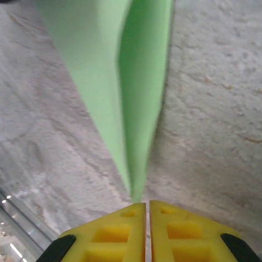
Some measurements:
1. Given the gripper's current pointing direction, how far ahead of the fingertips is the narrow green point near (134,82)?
0.7 in
